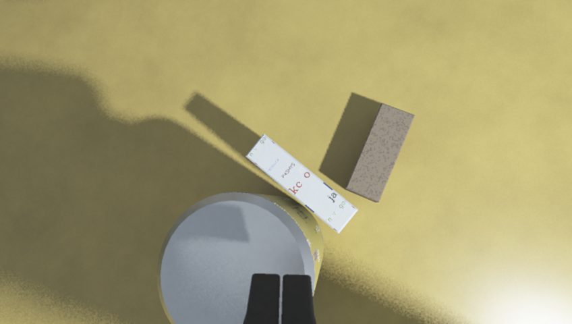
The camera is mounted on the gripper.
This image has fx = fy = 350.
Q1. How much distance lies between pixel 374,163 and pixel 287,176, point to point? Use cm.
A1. 7.7

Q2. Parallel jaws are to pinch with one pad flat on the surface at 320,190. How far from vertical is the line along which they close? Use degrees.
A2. 0

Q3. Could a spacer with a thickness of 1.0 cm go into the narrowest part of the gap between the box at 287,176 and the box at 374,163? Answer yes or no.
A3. No.

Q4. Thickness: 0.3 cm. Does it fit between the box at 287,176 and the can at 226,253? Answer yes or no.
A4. Yes.

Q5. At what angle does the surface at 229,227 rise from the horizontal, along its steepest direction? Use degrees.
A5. 0

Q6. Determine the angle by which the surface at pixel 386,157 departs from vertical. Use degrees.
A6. 90

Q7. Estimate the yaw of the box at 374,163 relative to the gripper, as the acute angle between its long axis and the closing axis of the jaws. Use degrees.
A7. 68

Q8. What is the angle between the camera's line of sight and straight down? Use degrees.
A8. 11

